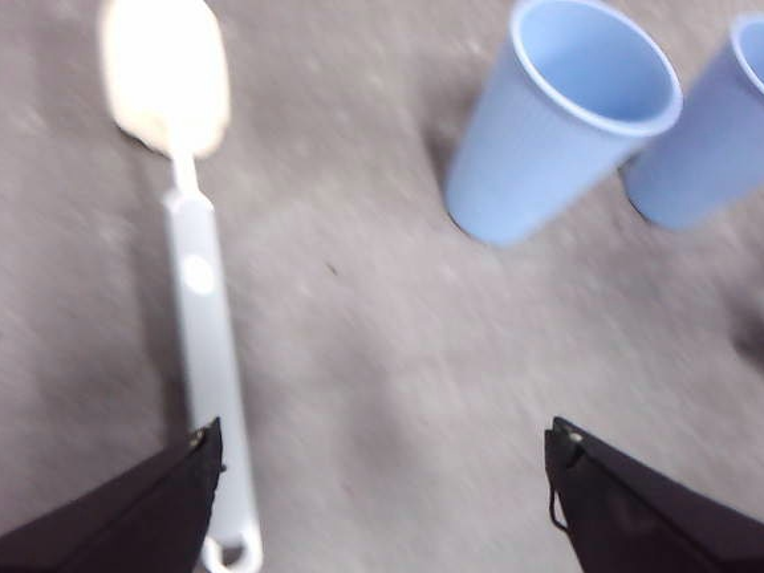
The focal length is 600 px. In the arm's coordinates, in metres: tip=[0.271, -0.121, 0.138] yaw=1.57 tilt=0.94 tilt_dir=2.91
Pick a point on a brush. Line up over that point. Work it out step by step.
Brush: pixel (204, 333)
Spot straight below the gripper: (293, 550)
Error right in the picture: about -0.045 m
Error up in the picture: about 0.078 m
Picture right, in the arm's axes = (cos(yaw), sin(yaw)) = (cos(1.57), sin(1.57)) = (0.001, 1.000)
Picture up, in the arm's axes = (-sin(yaw), cos(yaw)) = (-1.000, 0.001)
Move = error right * picture right + error up * picture up = -0.045 * (0.001, 1.000) + 0.078 * (-1.000, 0.001) = (-0.078, -0.045) m
Goal = tip + move = (0.271, -0.121) + (-0.078, -0.045) = (0.193, -0.166) m
Distance to move = sqrt((-0.078)^2 + (-0.045)^2) = 0.090 m
Lined up already (within 0.02 m)? 0.090 >= 0.02, so no
